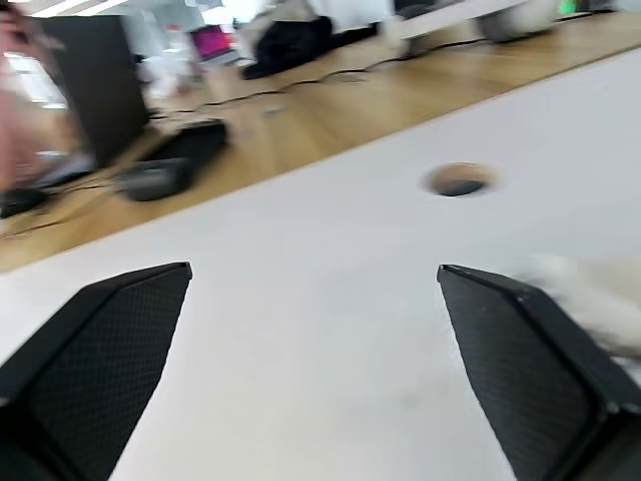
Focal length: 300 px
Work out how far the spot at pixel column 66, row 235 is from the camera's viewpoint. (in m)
That's 0.40 meters.
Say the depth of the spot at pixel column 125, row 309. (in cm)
Roughly 7 centimeters.
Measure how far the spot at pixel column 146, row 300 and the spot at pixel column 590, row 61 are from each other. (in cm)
Looks like 56 centimeters.
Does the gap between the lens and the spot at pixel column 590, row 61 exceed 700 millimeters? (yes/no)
No
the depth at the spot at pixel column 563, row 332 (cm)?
Approximately 6 centimeters.
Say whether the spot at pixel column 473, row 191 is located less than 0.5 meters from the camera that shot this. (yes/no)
Yes
